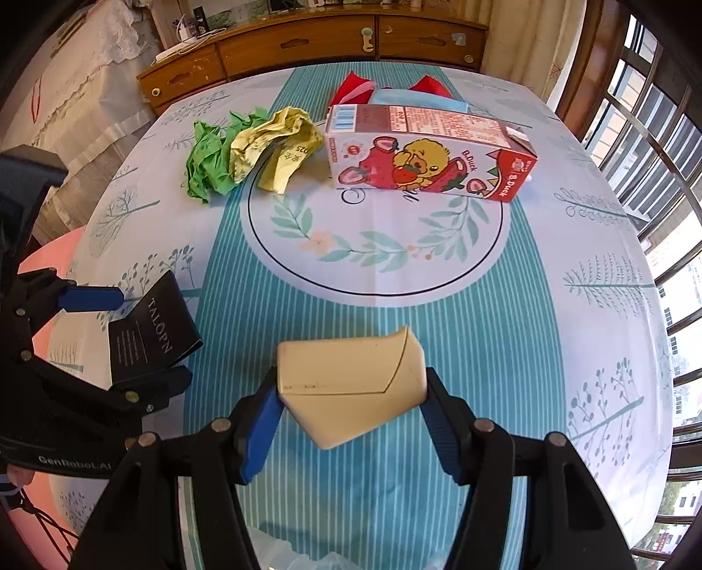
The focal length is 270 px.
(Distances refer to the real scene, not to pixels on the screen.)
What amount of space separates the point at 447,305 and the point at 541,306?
67mm

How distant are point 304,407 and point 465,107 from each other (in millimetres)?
239

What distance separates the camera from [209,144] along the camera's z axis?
15.8cm

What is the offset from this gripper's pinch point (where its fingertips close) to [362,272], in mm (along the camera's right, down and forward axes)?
(5, -54, 24)

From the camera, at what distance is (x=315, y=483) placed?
111 millimetres

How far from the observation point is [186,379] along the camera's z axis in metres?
0.128

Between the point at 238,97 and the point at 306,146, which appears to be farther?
the point at 238,97

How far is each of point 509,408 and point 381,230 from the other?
130 mm

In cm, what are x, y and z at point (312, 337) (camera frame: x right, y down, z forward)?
(-2.1, 1.9, 14.1)

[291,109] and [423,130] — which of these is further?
[291,109]

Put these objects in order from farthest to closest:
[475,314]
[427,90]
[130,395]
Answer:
[427,90]
[475,314]
[130,395]

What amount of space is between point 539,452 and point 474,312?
9.2 cm

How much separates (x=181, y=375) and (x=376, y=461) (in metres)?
0.113

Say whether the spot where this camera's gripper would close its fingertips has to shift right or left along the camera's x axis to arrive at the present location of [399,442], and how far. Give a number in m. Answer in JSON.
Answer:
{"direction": "right", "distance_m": 0.022}

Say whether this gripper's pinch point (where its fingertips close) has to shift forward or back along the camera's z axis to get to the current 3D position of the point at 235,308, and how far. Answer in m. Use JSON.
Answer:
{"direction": "forward", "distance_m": 0.020}

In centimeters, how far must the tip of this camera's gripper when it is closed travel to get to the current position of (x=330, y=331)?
2.7

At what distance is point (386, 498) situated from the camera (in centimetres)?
10.7

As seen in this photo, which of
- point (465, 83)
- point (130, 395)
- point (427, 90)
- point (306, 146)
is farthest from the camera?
point (465, 83)

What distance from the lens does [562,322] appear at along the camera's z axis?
0.135 metres

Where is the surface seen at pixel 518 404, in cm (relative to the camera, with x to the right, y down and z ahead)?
(9.2, 5.7, 12.0)

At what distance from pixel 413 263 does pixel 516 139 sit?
0.113 meters

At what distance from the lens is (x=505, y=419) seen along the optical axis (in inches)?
4.63

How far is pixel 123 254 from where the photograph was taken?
0.175m

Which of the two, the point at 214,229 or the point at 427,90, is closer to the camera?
the point at 214,229

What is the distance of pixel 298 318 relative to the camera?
0.145m

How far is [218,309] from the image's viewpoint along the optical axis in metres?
0.149

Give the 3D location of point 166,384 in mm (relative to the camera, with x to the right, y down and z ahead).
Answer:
(-96, 43, 110)
